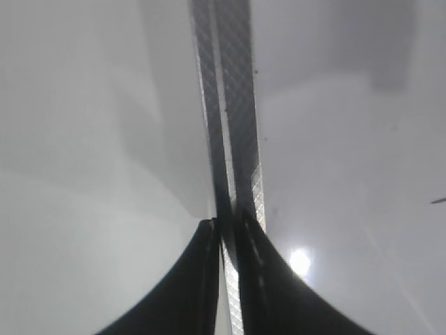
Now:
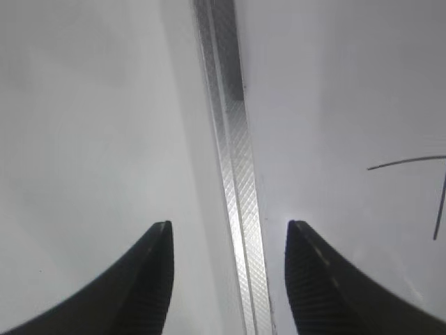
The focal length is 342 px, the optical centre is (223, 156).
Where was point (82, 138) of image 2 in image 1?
[16, 145]
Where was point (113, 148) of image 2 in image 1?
[61, 159]
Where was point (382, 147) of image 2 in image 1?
[433, 162]
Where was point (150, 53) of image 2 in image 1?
[111, 22]
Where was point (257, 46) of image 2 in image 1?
[265, 15]
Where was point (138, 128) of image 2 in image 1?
[95, 131]
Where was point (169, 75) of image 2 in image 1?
[139, 55]
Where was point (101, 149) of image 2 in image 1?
[43, 161]
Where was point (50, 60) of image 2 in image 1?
out of view
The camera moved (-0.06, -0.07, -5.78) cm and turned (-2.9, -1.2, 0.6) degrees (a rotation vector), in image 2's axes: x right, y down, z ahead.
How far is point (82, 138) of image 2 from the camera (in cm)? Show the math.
In image 1: (16, 145)
Lens distortion: small
Without the rotation = (16, 145) rotated by (2.9, 1.2, -0.6) degrees = (25, 130)
Shift in x = 25 - 82 = -57 px
Pixels from centre = 25 - 223 = -198 px
Depth = (focal length · move right - pixels from centre · move ahead) / shift = (342 · (-0.06) - (-198) · (-5.78)) / (-57) = (-20.52 - 1144.44) / (-57) = -1164.96 / (-57) = 20.4 cm
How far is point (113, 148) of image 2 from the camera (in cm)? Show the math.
In image 1: (61, 159)
Lens distortion: small
Without the rotation = (61, 159) rotated by (2.9, 1.2, -0.6) degrees = (70, 143)
Shift in x = 70 - 113 = -43 px
Pixels from centre = 70 - 223 = -153 px
Depth = (focal length · move right - pixels from centre · move ahead) / shift = (342 · (-0.06) - (-153) · (-5.78)) / (-43) = (-20.52 - 884.34) / (-43) = -904.86 / (-43) = 21.0 cm
